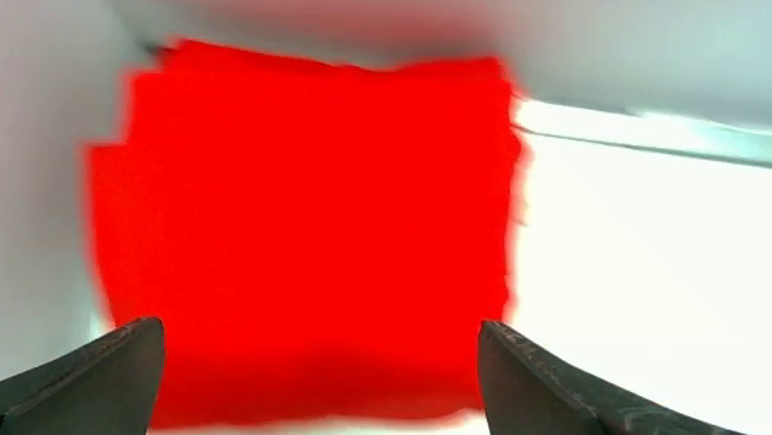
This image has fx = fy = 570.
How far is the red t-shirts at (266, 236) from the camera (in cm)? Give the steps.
Actual size ~ 24.9 cm
Edge pixels: (87, 236), (512, 236)
Apparent size = 512 - 87 = 425 px
Distance from the camera = focal length * actual size / apparent size = 570 * 24.9 / 425 = 33.4 cm
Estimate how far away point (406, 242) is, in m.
0.331
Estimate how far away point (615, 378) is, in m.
0.363
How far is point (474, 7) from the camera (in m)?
0.311
